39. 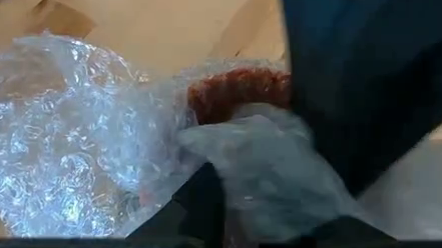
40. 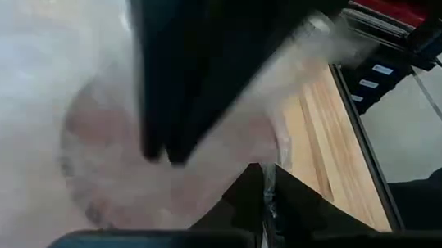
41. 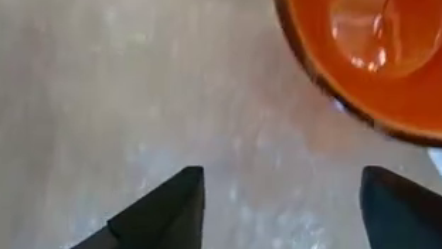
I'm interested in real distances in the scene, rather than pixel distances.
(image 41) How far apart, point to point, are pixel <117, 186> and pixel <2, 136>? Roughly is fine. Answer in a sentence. The segment joining pixel <117, 186> and pixel <2, 136> has a length of 7 cm.
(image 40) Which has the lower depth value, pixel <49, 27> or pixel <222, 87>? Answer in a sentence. From the camera's viewpoint, the closer of pixel <49, 27> and pixel <222, 87> is pixel <222, 87>.
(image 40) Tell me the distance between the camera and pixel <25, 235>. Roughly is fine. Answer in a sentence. The distance from the camera to pixel <25, 235> comes out to 16 cm.
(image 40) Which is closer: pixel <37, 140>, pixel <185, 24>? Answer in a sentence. Of pixel <37, 140> and pixel <185, 24>, the one in front from the camera's view is pixel <185, 24>.
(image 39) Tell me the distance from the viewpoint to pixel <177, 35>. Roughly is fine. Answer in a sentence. From where the picture was taken, pixel <177, 35> is about 25 cm away.
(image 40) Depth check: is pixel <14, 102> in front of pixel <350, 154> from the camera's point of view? Yep
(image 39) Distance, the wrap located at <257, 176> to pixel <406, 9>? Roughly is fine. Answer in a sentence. distance from the wrap located at <257, 176> to pixel <406, 9> is roughly 5 cm
